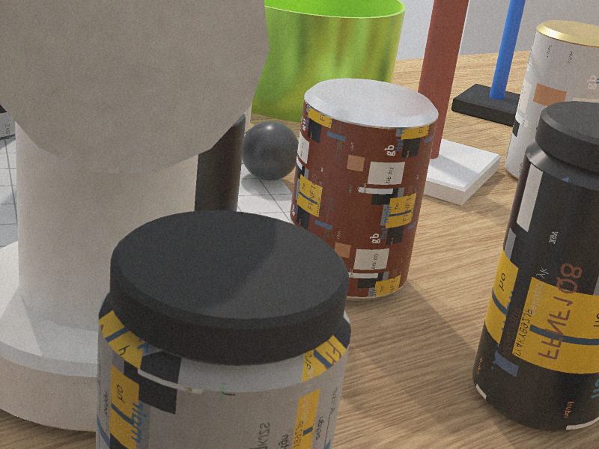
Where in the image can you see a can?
(364, 176)

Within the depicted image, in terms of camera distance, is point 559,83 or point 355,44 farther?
point 355,44

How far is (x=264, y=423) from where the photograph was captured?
0.246m

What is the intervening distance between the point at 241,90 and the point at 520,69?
76.6cm

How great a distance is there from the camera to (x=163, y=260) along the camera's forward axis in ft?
0.846

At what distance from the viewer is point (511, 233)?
402mm

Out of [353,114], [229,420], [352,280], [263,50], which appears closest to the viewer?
[229,420]

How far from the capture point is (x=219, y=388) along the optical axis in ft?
0.781

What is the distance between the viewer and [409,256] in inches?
20.07

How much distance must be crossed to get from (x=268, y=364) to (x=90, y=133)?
5.09 inches

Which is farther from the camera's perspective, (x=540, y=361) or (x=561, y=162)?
(x=540, y=361)

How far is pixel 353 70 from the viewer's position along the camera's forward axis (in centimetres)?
76.7

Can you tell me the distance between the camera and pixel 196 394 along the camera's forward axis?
0.783ft

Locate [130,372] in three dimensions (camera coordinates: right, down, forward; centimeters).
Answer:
(-4.7, 4.1, 24.5)

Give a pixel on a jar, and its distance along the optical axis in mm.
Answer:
(222,336), 234 mm

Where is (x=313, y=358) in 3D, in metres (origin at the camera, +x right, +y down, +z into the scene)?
(0.004, 0.038, 0.251)

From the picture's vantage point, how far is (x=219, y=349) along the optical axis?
23.5 cm

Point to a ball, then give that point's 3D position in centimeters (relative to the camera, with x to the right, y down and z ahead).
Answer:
(269, 150), at (-2.1, -5.1, 61.9)

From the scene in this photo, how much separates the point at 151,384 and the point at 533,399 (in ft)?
0.739

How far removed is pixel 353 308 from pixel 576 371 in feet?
0.462
